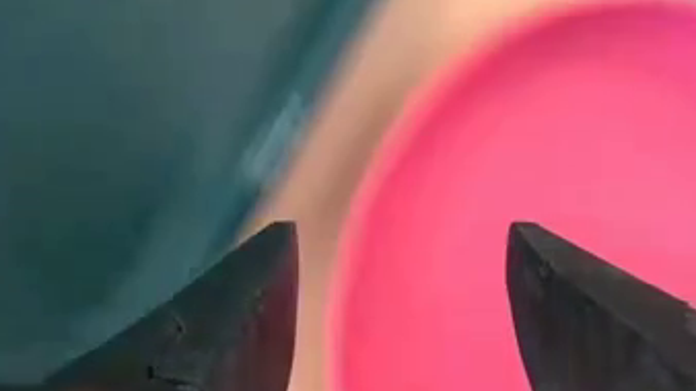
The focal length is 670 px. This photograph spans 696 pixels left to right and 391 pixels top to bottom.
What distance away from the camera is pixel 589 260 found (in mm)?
91

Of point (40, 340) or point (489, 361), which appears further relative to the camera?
point (489, 361)

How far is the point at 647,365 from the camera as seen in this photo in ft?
0.221

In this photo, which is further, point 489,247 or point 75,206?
point 489,247

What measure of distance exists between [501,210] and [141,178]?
0.146m

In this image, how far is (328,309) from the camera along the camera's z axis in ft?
0.883

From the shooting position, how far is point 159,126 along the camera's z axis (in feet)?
0.780

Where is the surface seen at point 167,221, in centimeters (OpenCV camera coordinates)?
(-6.5, 0.9, 24.1)

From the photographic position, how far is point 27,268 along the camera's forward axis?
0.229 metres

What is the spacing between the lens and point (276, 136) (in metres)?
0.252

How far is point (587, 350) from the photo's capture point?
0.261 ft

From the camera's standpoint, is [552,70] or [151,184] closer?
[151,184]

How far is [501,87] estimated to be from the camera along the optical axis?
275mm

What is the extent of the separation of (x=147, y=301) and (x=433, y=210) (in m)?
0.115

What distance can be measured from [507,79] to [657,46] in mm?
75

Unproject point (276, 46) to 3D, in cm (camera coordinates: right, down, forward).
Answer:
(-2.7, -5.7, 25.0)

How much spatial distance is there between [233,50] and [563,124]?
0.479 ft

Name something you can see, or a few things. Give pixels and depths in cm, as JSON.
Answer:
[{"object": "plate", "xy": [616, 221], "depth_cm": 30.4}]
